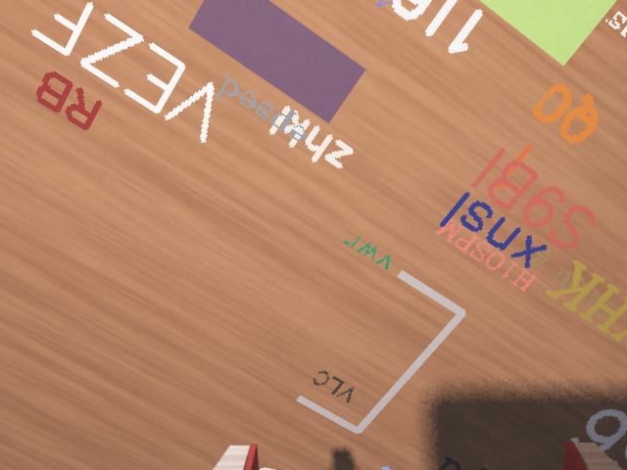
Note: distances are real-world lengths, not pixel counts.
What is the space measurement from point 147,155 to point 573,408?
16.5 cm

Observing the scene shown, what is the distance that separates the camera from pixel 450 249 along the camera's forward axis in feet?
0.64

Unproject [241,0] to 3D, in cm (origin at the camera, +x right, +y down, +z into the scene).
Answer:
(-1.9, -6.2, 17.0)

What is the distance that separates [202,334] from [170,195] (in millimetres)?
49

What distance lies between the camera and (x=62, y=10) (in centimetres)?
17.4

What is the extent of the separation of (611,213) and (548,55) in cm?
5.3

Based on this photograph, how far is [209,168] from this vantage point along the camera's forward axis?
18.9cm

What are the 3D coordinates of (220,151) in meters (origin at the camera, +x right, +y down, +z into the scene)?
(-0.027, -0.024, 0.187)

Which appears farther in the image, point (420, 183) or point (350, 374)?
point (350, 374)

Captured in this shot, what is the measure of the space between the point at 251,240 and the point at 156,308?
0.133 feet

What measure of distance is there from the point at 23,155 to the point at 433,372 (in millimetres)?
145

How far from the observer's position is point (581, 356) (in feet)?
0.68

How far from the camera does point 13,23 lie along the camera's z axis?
0.577 ft

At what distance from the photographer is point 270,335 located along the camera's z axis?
0.21 meters

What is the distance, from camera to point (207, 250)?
0.20 meters

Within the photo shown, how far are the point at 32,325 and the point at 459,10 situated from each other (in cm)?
16.6

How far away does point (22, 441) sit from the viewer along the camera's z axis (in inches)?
9.26

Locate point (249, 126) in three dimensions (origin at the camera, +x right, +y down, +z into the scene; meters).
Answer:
(-0.018, -0.031, 0.183)

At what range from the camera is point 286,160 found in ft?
0.61
